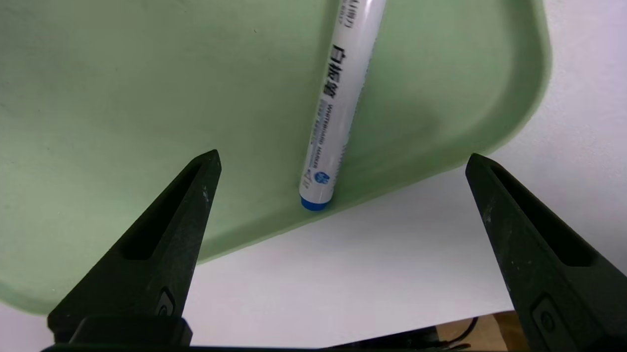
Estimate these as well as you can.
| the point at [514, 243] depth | 8.7 centimetres |
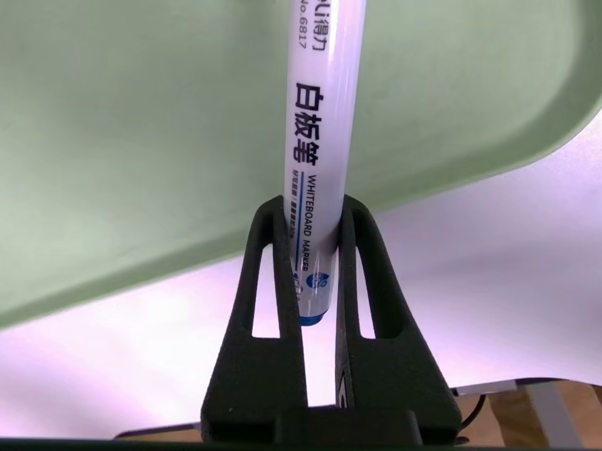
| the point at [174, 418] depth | 30.9 centimetres |
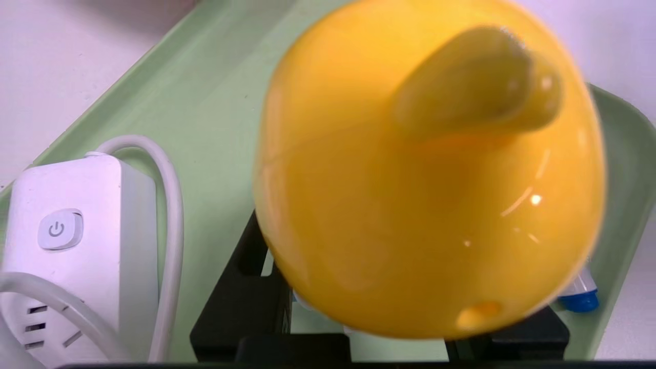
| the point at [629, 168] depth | 17.2 centimetres |
